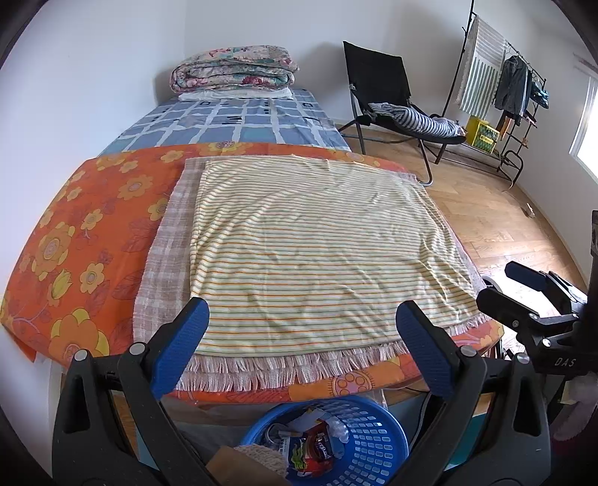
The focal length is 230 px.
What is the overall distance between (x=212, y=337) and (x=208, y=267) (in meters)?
0.109

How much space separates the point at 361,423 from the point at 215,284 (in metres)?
0.368

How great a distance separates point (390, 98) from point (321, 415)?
1.788m

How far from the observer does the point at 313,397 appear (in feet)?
0.755

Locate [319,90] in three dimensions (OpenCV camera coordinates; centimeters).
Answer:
(15.7, -119.5, 161.3)

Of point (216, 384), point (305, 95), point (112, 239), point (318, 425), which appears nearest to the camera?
point (216, 384)

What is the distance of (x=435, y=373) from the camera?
0.066 metres

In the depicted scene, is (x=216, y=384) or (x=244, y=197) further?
(x=244, y=197)

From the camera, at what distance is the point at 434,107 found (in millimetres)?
1640

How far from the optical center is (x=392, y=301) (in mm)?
331

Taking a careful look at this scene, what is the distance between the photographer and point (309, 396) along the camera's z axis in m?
0.231

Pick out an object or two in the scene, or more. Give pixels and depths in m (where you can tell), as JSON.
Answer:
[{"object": "black folding chair", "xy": [389, 97], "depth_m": 1.361}, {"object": "folded quilt", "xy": [232, 71], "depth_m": 1.011}, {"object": "blue plastic basket", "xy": [374, 434]}, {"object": "clothes rack", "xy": [457, 64]}, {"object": "striped yellow cloth", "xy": [310, 243], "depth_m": 0.388}]

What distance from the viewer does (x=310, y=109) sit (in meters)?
1.078

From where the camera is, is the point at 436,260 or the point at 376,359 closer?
the point at 376,359

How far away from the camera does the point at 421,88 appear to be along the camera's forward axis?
1.518 m

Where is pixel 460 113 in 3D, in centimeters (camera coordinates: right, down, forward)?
(154.5, -118.2, 158.8)

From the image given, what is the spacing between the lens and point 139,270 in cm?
31.0

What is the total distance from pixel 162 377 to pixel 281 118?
3.337 feet
